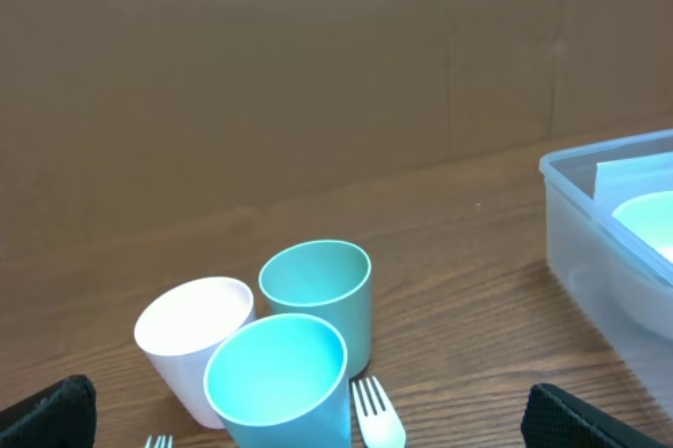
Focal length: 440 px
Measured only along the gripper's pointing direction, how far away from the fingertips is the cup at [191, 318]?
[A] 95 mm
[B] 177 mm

B

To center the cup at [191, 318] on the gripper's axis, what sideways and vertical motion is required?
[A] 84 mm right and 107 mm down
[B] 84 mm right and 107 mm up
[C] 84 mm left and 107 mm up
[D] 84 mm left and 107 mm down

D

